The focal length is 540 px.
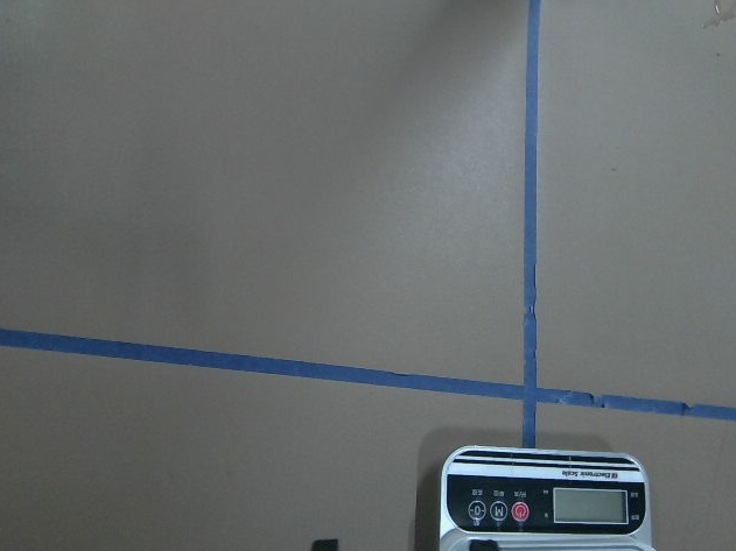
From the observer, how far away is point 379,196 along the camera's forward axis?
0.392 metres

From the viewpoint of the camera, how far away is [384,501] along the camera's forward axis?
34.6cm

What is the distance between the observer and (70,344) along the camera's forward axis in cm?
32.8

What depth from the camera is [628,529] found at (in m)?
0.355

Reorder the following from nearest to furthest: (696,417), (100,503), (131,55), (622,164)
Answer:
(100,503) < (131,55) < (696,417) < (622,164)

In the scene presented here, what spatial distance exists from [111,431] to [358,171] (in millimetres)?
234

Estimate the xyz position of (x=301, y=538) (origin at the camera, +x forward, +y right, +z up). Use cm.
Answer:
(33.1, -4.1, -16.2)

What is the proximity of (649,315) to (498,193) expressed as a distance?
15.0 centimetres

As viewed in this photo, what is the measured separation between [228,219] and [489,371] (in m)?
0.208

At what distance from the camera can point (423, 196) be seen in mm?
400

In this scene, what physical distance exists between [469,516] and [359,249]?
0.187 m

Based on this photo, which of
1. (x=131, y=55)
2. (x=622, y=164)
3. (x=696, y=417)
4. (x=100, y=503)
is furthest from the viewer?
(x=622, y=164)

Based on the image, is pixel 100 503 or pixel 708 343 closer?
pixel 100 503

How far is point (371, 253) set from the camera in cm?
38.1

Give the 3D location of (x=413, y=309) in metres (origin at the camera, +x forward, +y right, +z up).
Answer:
(0.379, 0.032, -0.024)

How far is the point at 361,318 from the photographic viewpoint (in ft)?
1.212

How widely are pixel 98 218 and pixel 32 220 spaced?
39 millimetres

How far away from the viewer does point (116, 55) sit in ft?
1.225

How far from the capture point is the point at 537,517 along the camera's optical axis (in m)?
0.344

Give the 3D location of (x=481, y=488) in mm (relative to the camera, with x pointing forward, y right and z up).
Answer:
(342, 71, -135)

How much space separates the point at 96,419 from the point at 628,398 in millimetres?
362

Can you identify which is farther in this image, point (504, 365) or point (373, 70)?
point (373, 70)

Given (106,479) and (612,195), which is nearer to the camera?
(106,479)
